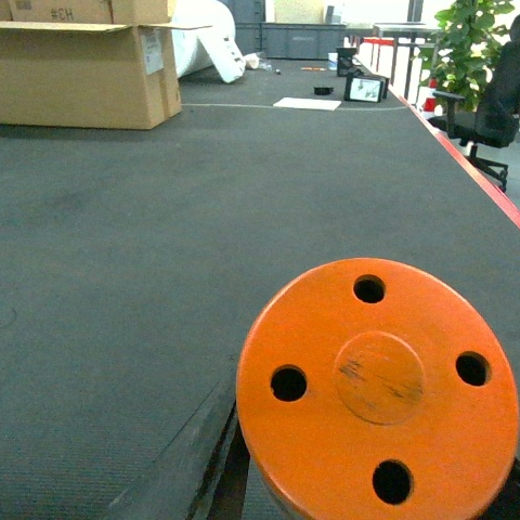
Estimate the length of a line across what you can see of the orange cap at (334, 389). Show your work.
Actual size ≈ 4.4 cm
Edge pixels: (237, 389), (515, 389)
Apparent size = 515 − 237 = 278 px
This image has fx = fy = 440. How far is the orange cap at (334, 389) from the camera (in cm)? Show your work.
Distance from the camera = focal length × actual size / apparent size = 440 × 4.4 / 278 = 7.0 cm
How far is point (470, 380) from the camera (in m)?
0.074
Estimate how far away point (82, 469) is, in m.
0.312
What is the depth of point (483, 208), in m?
0.754
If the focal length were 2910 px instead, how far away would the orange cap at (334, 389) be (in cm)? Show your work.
Distance from the camera = focal length × actual size / apparent size = 2910 × 4.4 / 278 = 46.1 cm
